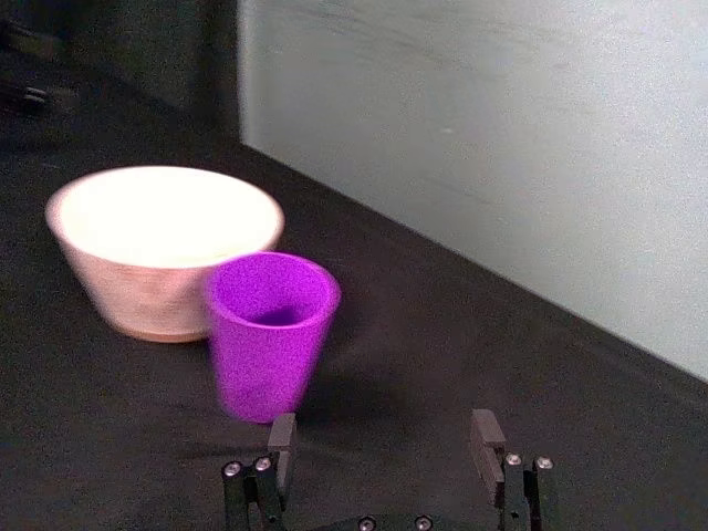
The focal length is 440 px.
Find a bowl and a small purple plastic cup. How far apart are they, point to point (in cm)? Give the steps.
Bowl: at (144, 232), depth ~ 33.0 cm
Small purple plastic cup: at (271, 301), depth ~ 25.8 cm
Offset across the image ~ 12.0 cm
Depth offset = 33.0 - 25.8 = 7.2 cm
Total distance = sqrt(offset across the image**2 + depth offset**2) = sqrt(12.0**2 + 7.2**2) = 14.0 cm
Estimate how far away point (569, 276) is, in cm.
70.6
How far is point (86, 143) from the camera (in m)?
0.519
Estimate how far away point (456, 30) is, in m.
0.676
